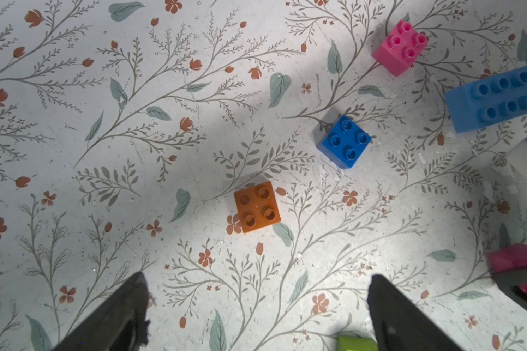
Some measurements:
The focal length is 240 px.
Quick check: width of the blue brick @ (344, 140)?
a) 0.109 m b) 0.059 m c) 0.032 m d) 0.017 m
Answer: c
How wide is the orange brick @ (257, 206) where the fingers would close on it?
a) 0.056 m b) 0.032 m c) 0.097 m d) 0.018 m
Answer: b
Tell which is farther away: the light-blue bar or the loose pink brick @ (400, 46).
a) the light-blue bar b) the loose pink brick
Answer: b
